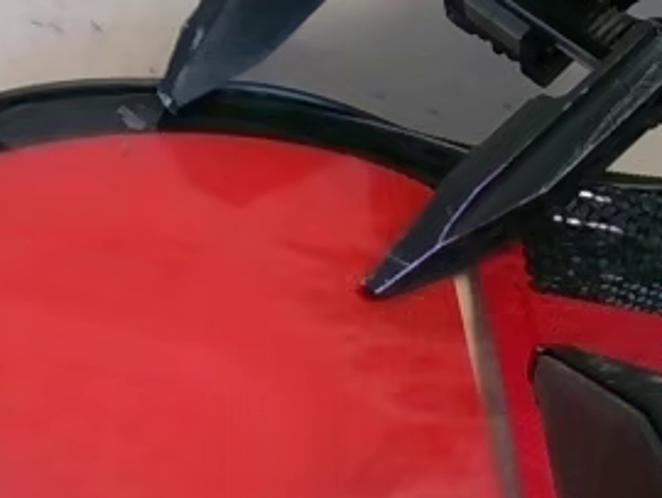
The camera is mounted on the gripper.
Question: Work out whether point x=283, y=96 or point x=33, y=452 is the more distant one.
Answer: point x=283, y=96

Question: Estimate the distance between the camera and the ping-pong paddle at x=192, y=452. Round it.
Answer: ~0.19 m

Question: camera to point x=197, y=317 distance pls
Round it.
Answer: ~0.22 m

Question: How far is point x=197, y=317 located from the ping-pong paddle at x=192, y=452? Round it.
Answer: ~0.03 m

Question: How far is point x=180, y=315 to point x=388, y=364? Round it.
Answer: ~0.05 m

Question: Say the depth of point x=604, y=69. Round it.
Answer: ~0.23 m

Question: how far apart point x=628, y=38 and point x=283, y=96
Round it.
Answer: ~0.09 m

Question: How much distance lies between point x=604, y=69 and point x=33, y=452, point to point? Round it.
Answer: ~0.15 m

